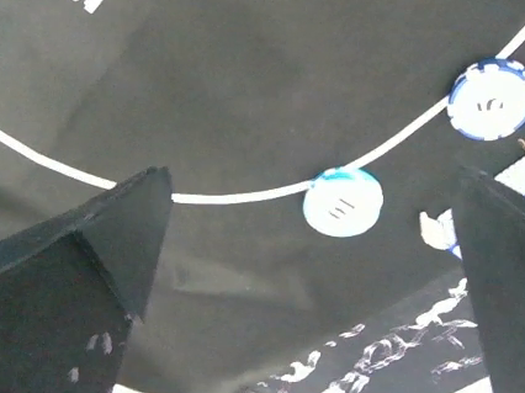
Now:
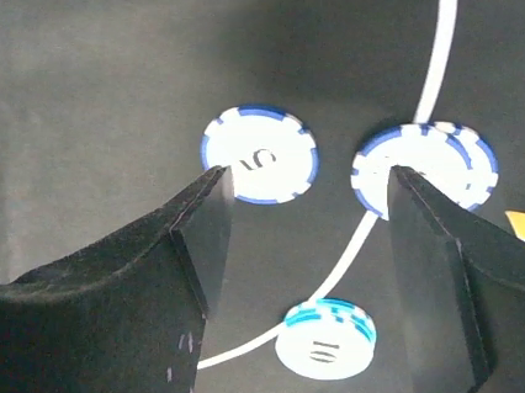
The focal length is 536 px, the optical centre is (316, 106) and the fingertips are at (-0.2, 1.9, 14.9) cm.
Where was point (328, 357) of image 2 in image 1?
[341, 215]
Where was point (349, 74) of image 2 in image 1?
[471, 14]
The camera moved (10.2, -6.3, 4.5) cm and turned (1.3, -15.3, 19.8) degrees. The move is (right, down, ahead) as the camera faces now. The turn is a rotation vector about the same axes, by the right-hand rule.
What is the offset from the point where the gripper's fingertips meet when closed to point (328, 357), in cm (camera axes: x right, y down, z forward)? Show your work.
Match in image 1: (341, 215)
Lens distortion: small
Corrected for the turn = (341, 215) rotated by (-1.3, 15.3, -19.8) degrees = (528, 193)
Parallax in x = 528 − 328 = 200 px
Pixels from centre = 528 − 316 = 212 px
Depth = (focal length × move right − pixels from centre × move ahead) ÷ parallax = (536 × 10.2 − 212 × 4.5) ÷ 200 = (5467.2 − 954) ÷ 200 = 4513.2 ÷ 200 = 22.6 cm
Right of the camera = (x − centre x) × depth ÷ focal length = (328 − 316) × 22.6 ÷ 536 = 0.5 cm
Down from the camera = (y − centre y) × depth ÷ focal length = (357 − 106) × 22.6 ÷ 536 = 10.6 cm
Offset = (right, down, depth) − fingertips = (0.5, 10.6, 22.6) − (-0.2, 1.9, 14.9) = (0.7, 8.7, 7.7) cm
Between the fingers? no
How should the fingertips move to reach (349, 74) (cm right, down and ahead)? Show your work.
Match in image 1: (471, 14)
Lens distortion: small
Corrected for the turn = (471, 14) rotated by (-1.3, 15.3, -19.8) degrees = (594, -62)
Parallax in x = 594 − 349 = 245 px
Pixels from centre = 594 − 316 = 278 px
Depth = (focal length × move right − pixels from centre × move ahead) ÷ parallax = (536 × 10.2 − 278 × 4.5) ÷ 245 = (5467.2 − 1251) ÷ 245 = 4216.2 ÷ 245 = 17.2 cm
Right of the camera = (x − centre x) × depth ÷ focal length = (349 − 316) × 17.2 ÷ 536 = 1.1 cm
Down from the camera = (y − centre y) × depth ÷ focal length = (74 − 106) × 17.2 ÷ 536 = -1.0 cm
Offset = (right, down, depth) − fingertips = (1.1, -1.0, 17.2) − (-0.2, 1.9, 14.9) = (1.3, -2.9, 2.3) cm
Between the fingers? no
